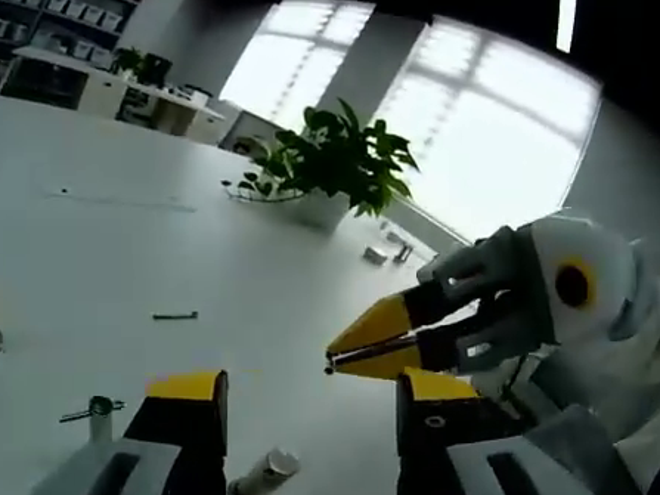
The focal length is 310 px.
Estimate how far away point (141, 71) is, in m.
2.72
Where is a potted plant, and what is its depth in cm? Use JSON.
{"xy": [337, 167], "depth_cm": 82.1}
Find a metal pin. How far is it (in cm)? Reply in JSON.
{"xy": [248, 492], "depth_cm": 14.6}
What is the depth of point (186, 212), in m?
0.54
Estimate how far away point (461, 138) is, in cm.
222.4
